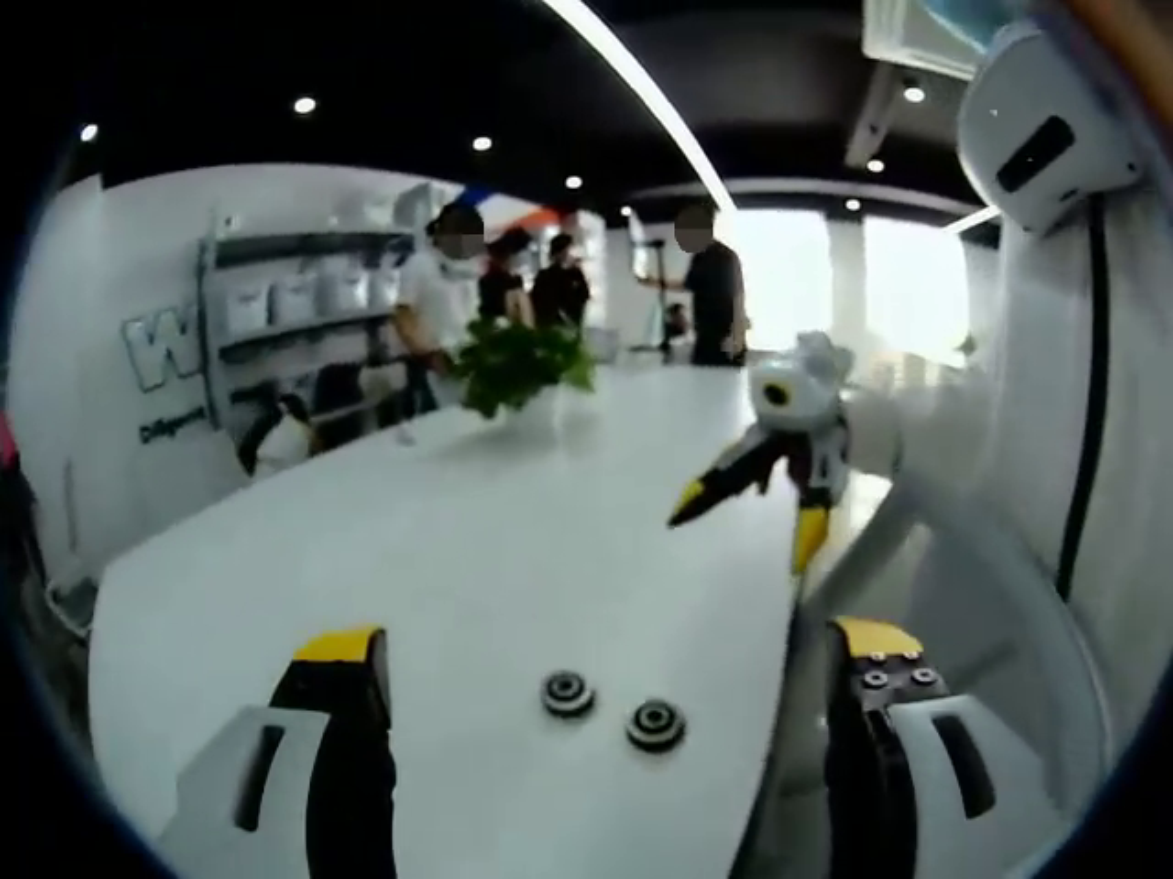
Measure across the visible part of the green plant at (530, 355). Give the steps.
Actual size ~ 31.3 cm
Edges: (452, 376), (581, 342)
Size in pixels = sqrt((581 - 452)**2 + (376 - 342)**2) = 133 px
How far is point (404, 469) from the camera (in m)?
0.80
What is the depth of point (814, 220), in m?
3.87
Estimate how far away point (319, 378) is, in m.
1.81
